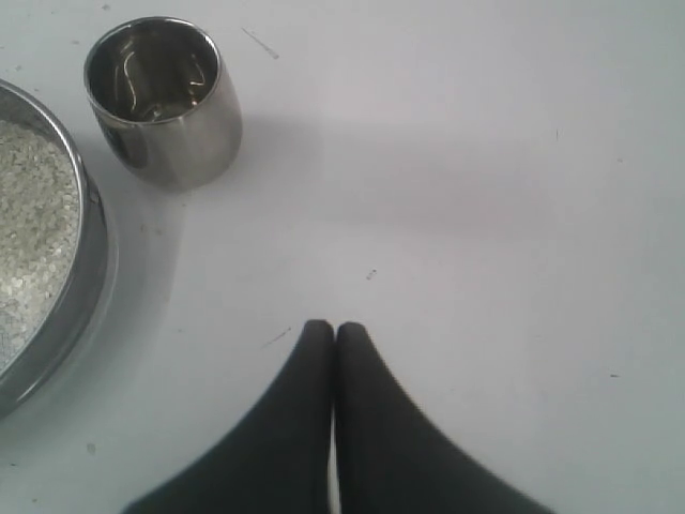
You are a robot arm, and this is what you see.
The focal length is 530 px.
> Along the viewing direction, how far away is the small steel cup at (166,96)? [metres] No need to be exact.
0.35 metres
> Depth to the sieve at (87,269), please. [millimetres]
292 millimetres
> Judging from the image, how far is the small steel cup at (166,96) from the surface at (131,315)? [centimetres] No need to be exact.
14 centimetres
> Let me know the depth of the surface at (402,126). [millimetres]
374 millimetres
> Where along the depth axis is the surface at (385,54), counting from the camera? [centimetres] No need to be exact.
40 centimetres
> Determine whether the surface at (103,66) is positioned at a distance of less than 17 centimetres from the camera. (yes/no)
No
